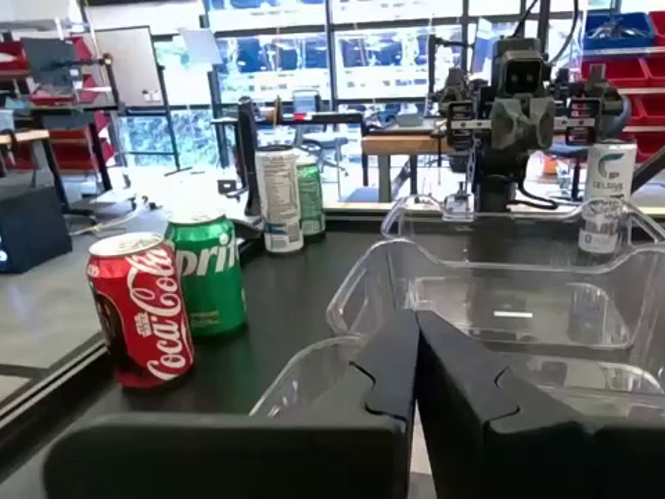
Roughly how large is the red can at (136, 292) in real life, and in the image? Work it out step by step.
Real size ≈ 12.4 cm
Endpoints: (124, 235), (156, 385)
Size in pixels = √((156 - 124)² + (385 - 235)²) = 153 px
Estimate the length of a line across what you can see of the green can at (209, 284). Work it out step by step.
Real size ≈ 12.0 cm
Endpoints: (195, 211), (220, 335)
Size in pixels = √((220 - 195)² + (335 - 211)²) = 126 px
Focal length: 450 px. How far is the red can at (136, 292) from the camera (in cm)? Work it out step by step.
Distance from the camera = focal length × real size / size in pixels = 450 × 12.4 / 153 = 36.5 cm
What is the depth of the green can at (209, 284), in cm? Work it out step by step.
Distance from the camera = focal length × real size / size in pixels = 450 × 12.0 / 126 = 42.9 cm
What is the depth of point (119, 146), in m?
3.97
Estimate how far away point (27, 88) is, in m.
3.42
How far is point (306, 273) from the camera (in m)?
0.55
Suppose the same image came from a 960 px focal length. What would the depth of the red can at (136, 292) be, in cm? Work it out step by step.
Distance from the camera = focal length × real size / size in pixels = 960 × 12.4 / 153 = 77.8 cm
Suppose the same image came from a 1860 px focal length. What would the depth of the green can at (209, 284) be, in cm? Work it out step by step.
Distance from the camera = focal length × real size / size in pixels = 1860 × 12.0 / 126 = 177.1 cm
